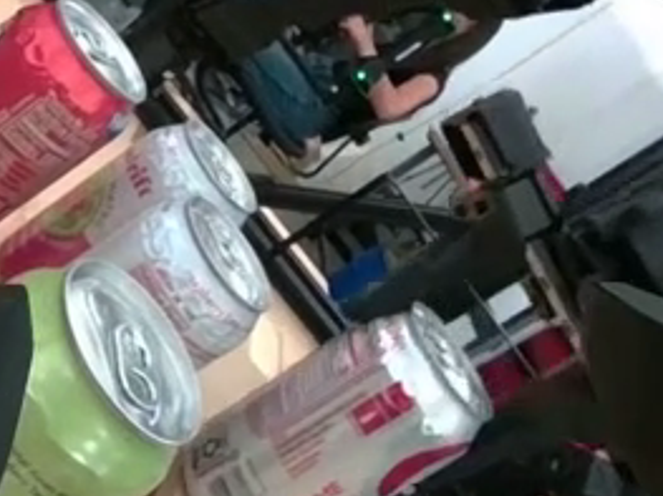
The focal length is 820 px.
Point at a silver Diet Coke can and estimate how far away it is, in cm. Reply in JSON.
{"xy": [185, 250], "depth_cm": 30.3}
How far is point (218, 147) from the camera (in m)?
0.405
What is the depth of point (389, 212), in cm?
79.8
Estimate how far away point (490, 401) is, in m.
0.337
